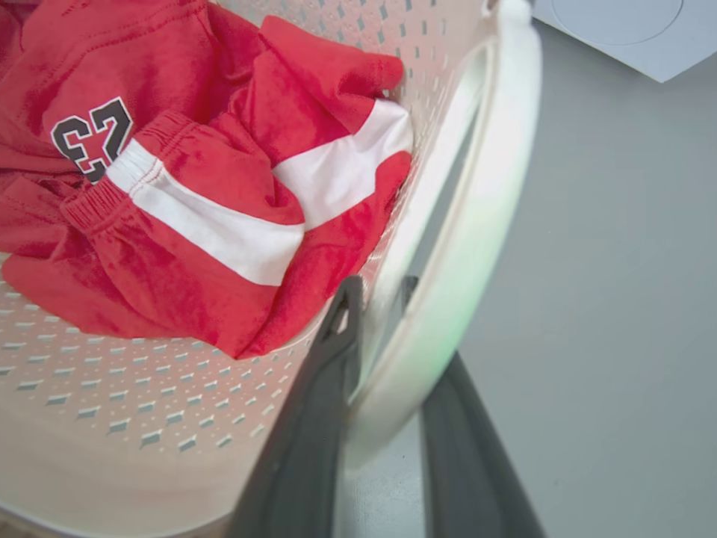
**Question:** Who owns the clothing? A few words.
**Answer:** Can't tell from the photo

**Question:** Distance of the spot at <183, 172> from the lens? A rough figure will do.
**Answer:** About 0.17 m.

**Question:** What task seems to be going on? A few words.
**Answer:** Grasping a laundry basket

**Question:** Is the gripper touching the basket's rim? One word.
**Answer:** Yes

